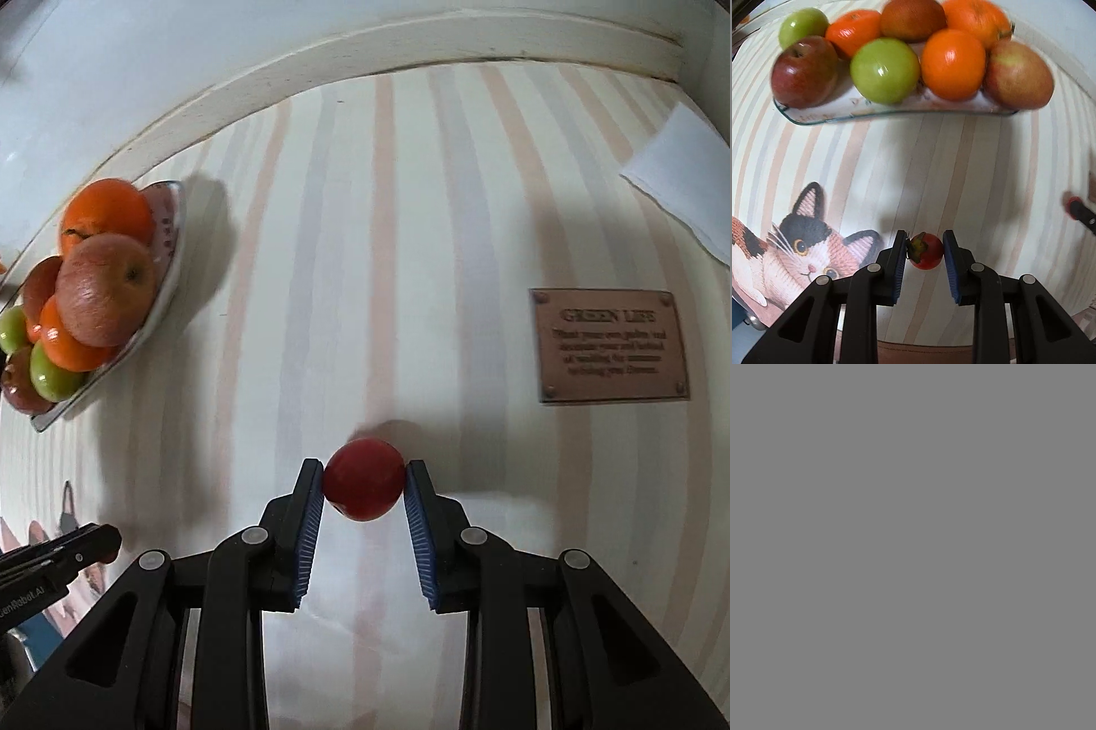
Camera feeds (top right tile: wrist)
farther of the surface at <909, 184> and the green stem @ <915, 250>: surface at <909, 184>
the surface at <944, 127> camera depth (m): 0.176
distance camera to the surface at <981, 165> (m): 0.177
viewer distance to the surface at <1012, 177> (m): 0.180
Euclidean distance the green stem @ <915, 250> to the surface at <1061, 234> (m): 0.240
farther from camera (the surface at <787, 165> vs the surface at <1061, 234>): surface at <1061, 234>
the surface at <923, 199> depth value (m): 0.169
